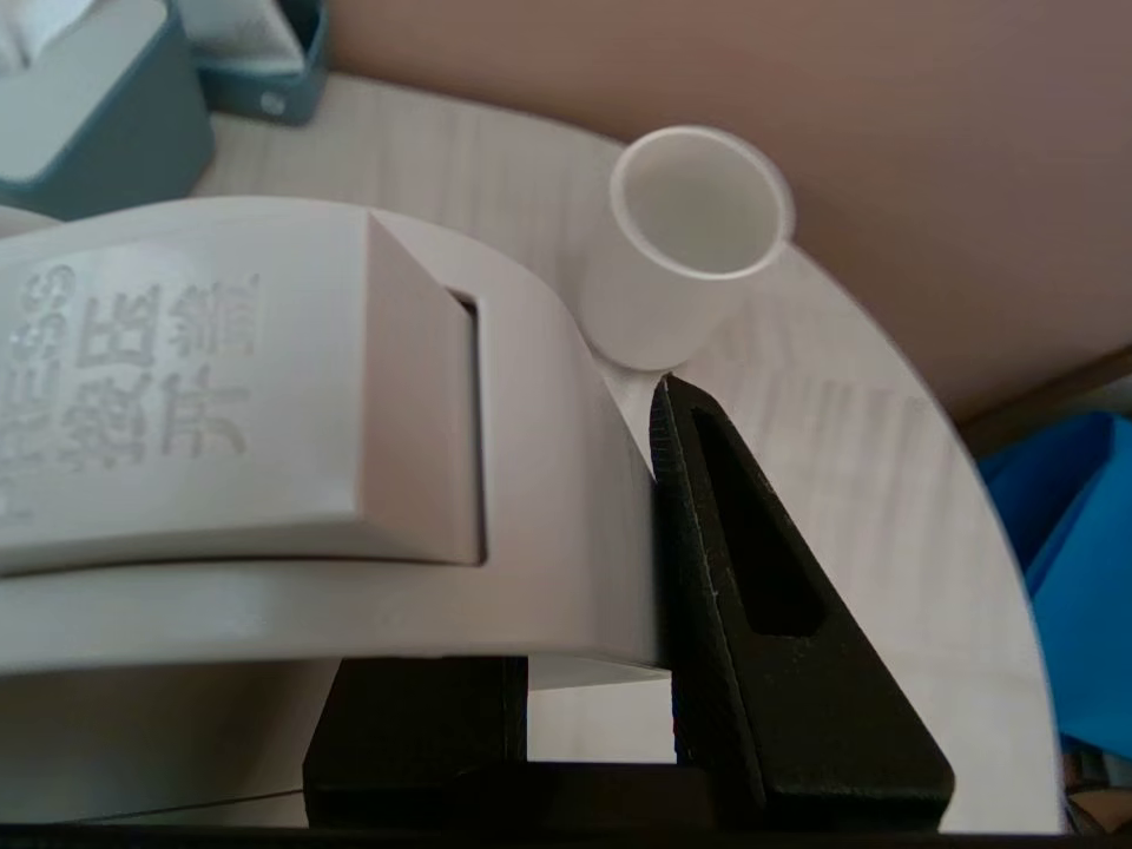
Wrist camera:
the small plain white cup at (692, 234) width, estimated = 6.8 centimetres
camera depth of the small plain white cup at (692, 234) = 34.3 centimetres
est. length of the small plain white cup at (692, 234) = 11.2 centimetres
